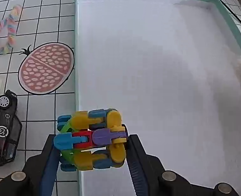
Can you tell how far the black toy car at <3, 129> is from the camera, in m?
It's roughly 0.139 meters from the lens.
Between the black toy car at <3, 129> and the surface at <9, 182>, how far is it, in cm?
Roughly 9.0 centimeters.
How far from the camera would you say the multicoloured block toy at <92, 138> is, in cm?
Maybe 9.9 centimeters.
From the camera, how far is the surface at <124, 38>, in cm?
I'd estimate 22.9 centimeters.
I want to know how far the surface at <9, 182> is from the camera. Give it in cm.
It's 6.5 centimeters away.
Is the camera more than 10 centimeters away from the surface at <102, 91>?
Yes.
